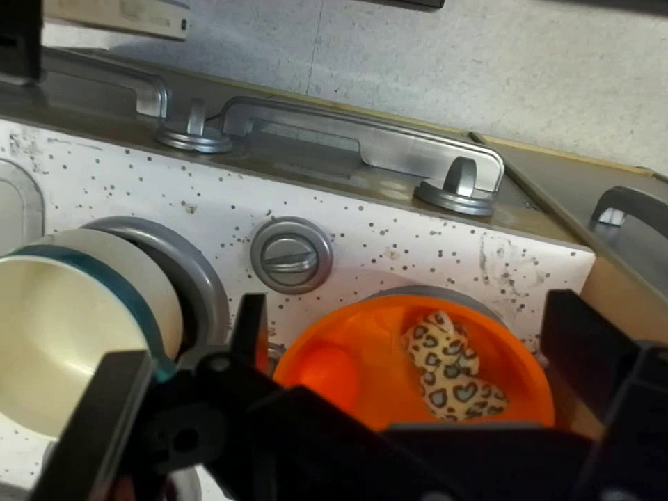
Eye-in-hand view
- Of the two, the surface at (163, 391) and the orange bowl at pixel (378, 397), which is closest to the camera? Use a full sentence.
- Out of the surface at (163, 391) and the orange bowl at pixel (378, 397), closest to the camera is the surface at (163, 391).
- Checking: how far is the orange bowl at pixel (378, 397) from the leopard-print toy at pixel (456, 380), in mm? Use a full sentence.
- The actual distance between the orange bowl at pixel (378, 397) and the leopard-print toy at pixel (456, 380) is close to 73 mm.
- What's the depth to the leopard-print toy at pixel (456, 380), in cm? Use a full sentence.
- The camera is separated from the leopard-print toy at pixel (456, 380) by 28.8 cm.
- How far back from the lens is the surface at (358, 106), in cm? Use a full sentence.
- In camera coordinates, the surface at (358, 106) has a depth of 85.6 cm.
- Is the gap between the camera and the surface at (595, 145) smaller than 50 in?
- yes
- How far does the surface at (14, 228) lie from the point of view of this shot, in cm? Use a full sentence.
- In this image, the depth of the surface at (14, 228) is roughly 41.9 cm.
